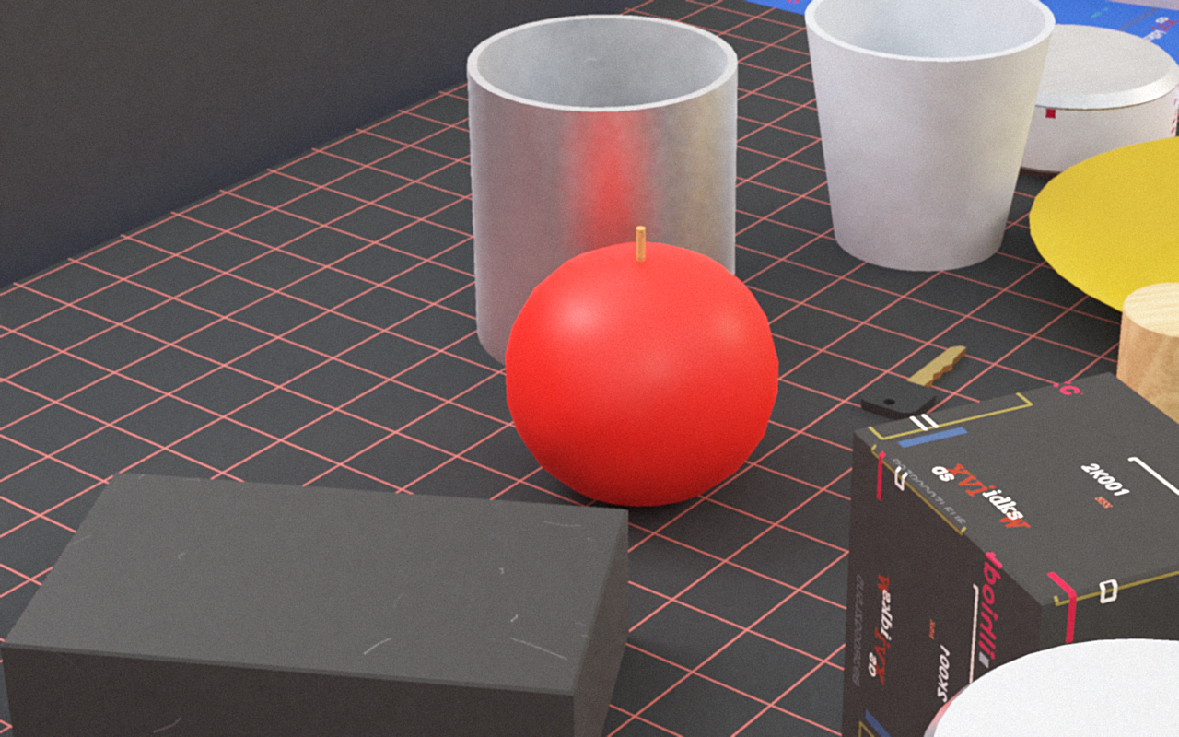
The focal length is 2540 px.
The cup near (x=925, y=122) has a depth from the camera of 0.87 metres.
Of the spot at (x=600, y=31) and the spot at (x=756, y=399), the more remote from the camera is the spot at (x=600, y=31).
The key near (x=911, y=391) sits deeper in the scene than the spot at (x=1045, y=465), by 0.28 metres.
Seen from the camera, the mug near (x=595, y=157) lies at a depth of 0.79 metres.
The segment joining the key near (x=911, y=391) and the spot at (x=438, y=498) has a length of 0.20 metres.
